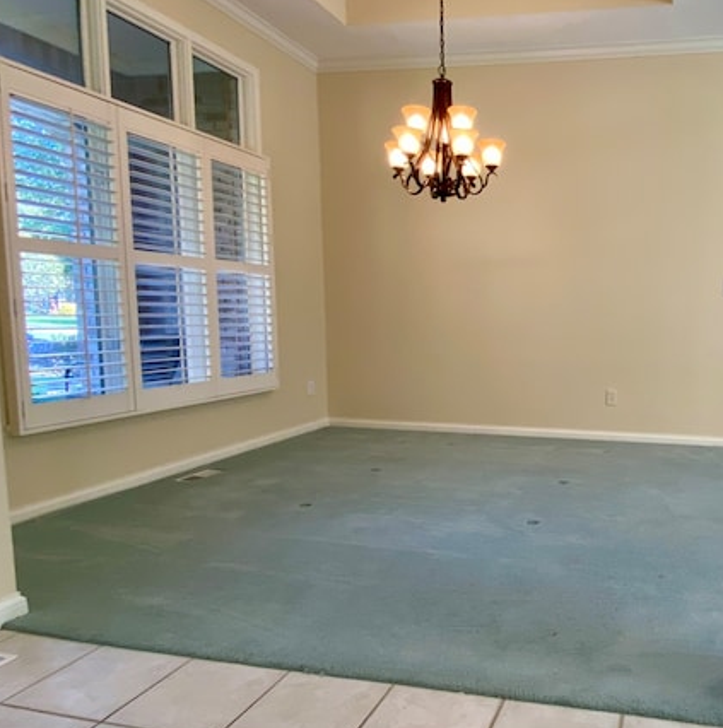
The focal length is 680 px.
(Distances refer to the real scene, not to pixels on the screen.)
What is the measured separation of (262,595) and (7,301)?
180cm

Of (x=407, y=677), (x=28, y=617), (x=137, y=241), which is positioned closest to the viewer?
(x=407, y=677)

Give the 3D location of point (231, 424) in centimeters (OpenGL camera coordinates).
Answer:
(-91, -43, -483)

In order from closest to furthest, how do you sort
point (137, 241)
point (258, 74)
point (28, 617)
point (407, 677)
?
point (407, 677) → point (28, 617) → point (137, 241) → point (258, 74)

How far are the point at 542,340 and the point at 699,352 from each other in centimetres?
116

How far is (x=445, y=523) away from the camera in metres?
3.19

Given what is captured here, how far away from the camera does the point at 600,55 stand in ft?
16.4

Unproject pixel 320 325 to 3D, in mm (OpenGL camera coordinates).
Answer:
(-344, 331, -5880)

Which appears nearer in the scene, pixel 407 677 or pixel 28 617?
pixel 407 677

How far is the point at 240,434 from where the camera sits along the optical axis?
4.92 m

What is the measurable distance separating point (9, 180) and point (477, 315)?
136 inches

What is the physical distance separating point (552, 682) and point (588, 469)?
2.62m

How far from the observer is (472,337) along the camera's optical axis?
5495mm

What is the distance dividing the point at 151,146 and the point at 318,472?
7.10 ft

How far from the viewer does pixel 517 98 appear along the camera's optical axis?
5220mm

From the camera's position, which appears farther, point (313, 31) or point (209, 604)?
point (313, 31)

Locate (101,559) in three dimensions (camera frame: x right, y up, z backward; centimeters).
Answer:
(-105, -80, -281)

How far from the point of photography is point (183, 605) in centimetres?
236

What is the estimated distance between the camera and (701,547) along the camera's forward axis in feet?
9.10

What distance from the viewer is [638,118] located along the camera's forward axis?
16.3 feet

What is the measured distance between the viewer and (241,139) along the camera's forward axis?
489 cm

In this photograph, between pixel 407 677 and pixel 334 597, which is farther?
pixel 334 597

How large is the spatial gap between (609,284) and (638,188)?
29.1 inches
